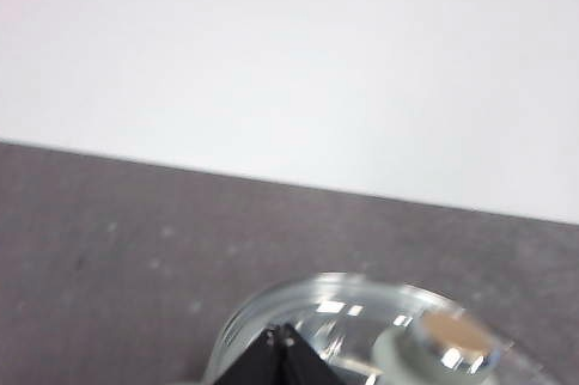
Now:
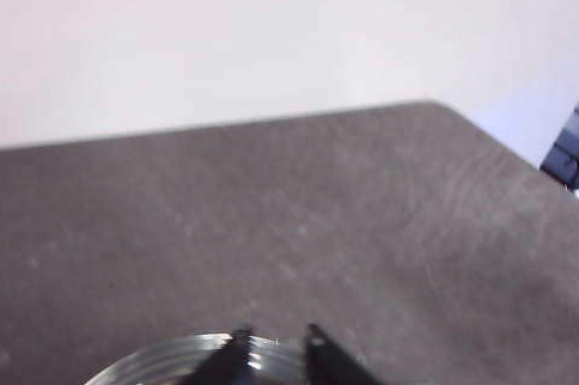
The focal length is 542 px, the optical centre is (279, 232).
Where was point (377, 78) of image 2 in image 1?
[569, 194]
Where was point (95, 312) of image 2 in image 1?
hidden
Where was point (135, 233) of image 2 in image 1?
[318, 255]
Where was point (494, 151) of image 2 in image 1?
out of view
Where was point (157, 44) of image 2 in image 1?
[370, 112]
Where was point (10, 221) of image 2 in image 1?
[219, 219]
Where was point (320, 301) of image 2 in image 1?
hidden
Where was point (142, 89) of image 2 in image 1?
[347, 148]
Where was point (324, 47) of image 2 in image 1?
[521, 149]
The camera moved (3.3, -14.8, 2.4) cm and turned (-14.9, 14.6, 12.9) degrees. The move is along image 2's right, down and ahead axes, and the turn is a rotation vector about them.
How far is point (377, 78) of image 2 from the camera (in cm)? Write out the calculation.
Match in image 1: (569, 194)
Lens distortion: small
With the camera's turn undone = (569, 194) rotated by (14.9, -14.6, -12.9) degrees = (392, 9)
Disparity in y = 9 - 78 = -69 px
Pixels from centre = 9 - 232 = -223 px
Depth = (focal length * move down - pixels from centre * move ahead) / disparity = (542 * (-14.8) - (-223) * 2.4) / (-69) = (-8021.6 - (-535.2)) / (-69) = -7486.4 / (-69) = 108.5 cm
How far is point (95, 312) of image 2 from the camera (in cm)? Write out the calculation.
Match in image 1: hidden, so can't triangulate
Depth: about 56.7 cm
